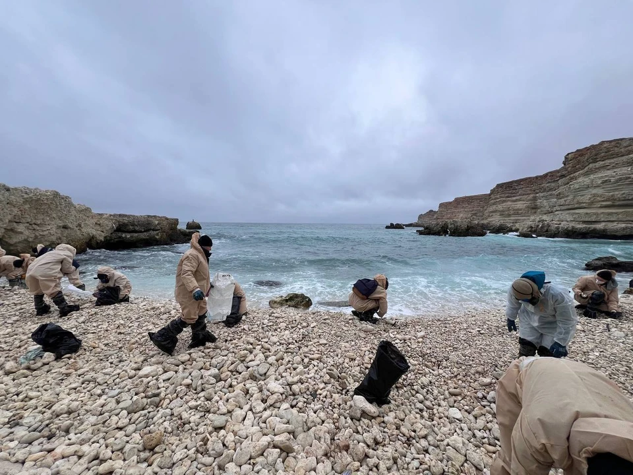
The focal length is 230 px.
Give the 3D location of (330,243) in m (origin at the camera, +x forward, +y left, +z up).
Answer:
(32.62, -1.91, -0.88)

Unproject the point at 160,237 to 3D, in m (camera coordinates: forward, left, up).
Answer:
(26.42, 17.81, -0.04)

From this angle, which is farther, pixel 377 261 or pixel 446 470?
pixel 377 261

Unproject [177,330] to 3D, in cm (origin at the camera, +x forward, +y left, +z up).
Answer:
(405, 244, -162)

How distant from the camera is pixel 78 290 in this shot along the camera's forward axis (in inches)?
253

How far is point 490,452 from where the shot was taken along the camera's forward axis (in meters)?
2.51

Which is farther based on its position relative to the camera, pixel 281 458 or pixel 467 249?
pixel 467 249

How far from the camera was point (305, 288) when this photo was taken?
11.0 meters

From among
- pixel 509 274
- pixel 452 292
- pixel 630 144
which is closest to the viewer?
pixel 452 292

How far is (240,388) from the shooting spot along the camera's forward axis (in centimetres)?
317

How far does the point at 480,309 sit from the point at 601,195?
41374mm

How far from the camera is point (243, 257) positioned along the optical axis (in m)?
19.8

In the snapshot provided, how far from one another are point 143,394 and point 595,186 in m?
51.9

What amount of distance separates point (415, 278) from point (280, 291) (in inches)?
304

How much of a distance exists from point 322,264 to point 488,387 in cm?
1414

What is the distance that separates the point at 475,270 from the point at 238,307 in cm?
1624

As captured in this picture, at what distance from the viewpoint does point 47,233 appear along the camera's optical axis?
51.1 ft

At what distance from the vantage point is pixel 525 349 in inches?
162

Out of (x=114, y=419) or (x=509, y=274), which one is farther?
(x=509, y=274)

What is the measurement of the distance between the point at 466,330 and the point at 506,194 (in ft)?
214

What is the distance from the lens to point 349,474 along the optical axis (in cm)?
217

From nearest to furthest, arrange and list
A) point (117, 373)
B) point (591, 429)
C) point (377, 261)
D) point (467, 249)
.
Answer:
point (591, 429) < point (117, 373) < point (377, 261) < point (467, 249)

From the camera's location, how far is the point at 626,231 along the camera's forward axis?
30.2 metres
